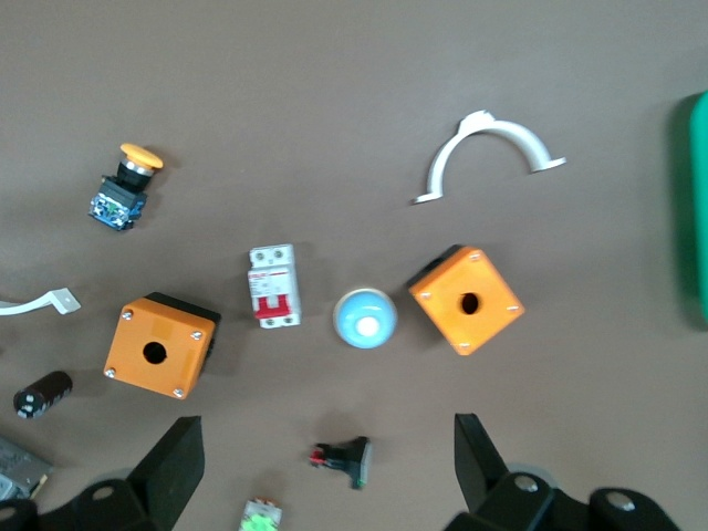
If the arm on the image's right takes whichever of the two is further right, which does it take, the blue dome located at (365, 314) or the capacitor located at (38, 397)?

the blue dome

After a horizontal flip of the picture, which one should I tell a viewer is the leftmost, the capacitor located at (38, 397) or the circuit breaker located at (271, 276)?

the circuit breaker

